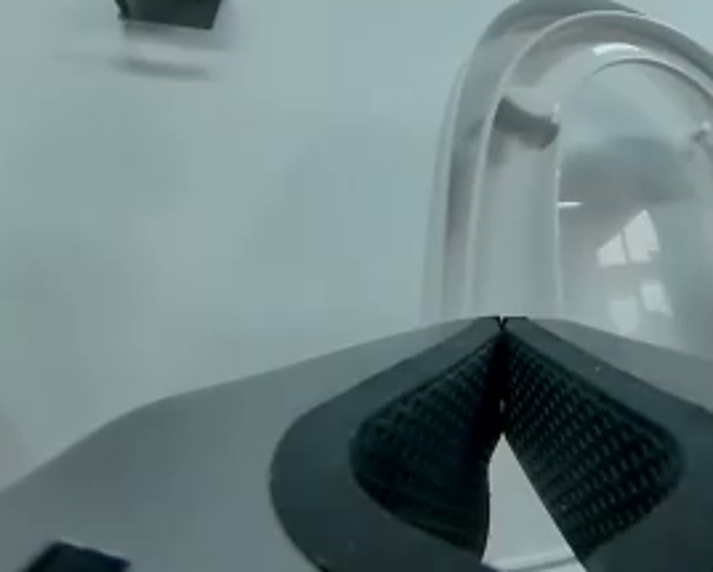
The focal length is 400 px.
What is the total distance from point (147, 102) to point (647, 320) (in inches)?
29.34

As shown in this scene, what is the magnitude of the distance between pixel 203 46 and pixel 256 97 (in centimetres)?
13.5

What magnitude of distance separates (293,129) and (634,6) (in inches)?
33.40

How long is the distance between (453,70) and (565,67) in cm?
41.1

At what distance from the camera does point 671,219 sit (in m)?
0.330

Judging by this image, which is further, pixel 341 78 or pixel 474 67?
pixel 341 78

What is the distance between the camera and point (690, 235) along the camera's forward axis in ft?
1.070

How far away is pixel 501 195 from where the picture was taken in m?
0.269

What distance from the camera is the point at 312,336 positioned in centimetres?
63.7

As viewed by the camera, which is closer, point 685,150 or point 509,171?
point 509,171

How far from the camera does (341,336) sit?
0.637 metres

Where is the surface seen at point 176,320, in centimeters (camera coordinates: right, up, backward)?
(-26.0, -5.9, -63.0)

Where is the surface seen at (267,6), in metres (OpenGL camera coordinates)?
(-0.186, 0.457, -0.603)

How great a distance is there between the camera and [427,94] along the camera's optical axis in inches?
24.44

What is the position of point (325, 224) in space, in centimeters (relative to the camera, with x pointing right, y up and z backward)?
(-4.7, 9.0, -62.8)

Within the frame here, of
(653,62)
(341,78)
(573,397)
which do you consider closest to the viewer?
(573,397)

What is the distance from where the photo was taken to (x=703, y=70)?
25.6 centimetres

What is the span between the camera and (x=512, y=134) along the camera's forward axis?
263mm

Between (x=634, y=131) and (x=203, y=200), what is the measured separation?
0.599 m

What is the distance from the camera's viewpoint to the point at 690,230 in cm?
32.7

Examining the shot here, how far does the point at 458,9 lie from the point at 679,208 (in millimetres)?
559

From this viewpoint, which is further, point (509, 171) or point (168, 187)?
point (168, 187)

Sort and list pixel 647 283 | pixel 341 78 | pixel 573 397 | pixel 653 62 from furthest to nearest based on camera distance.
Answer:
1. pixel 341 78
2. pixel 647 283
3. pixel 653 62
4. pixel 573 397
